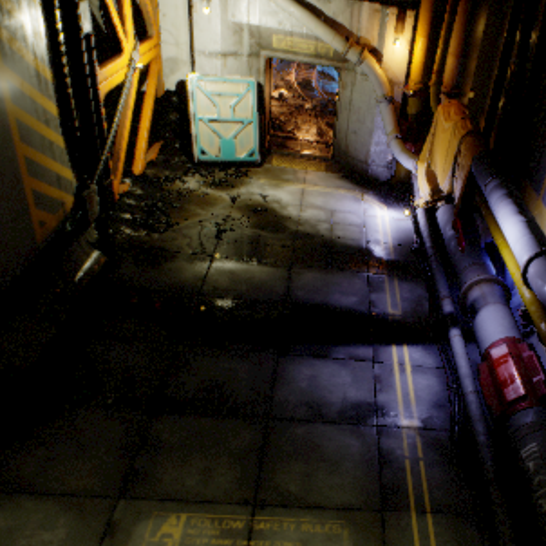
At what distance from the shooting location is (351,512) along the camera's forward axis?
6397mm

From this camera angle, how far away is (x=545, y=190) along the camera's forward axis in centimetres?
1025

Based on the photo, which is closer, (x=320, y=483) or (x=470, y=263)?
(x=320, y=483)

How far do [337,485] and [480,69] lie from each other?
12453mm

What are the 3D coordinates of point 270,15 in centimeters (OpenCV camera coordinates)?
(16, -588, 1528)

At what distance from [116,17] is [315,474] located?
9.98m

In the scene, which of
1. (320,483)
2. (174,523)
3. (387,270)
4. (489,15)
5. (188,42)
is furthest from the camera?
(188,42)

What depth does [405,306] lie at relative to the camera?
34.9ft

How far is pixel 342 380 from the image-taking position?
8610mm

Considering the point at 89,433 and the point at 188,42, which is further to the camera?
the point at 188,42

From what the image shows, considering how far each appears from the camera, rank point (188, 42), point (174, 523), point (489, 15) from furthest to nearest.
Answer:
point (188, 42) > point (489, 15) > point (174, 523)

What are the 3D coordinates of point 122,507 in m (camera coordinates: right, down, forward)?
(-1.64, 2.62, 6.52)

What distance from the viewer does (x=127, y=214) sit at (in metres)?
13.0

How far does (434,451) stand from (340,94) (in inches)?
450

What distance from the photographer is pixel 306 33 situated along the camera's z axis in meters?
15.3

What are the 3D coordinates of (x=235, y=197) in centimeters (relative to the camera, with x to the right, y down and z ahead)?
(-70, -162, 1450)

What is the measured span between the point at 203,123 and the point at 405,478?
37.1ft

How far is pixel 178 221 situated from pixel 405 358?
6.16 meters

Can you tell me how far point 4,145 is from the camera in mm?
8846

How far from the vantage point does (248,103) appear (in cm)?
1599

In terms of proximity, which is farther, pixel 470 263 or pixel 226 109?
pixel 226 109

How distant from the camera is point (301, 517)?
6.34 metres

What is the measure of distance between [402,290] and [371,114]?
6.42 metres
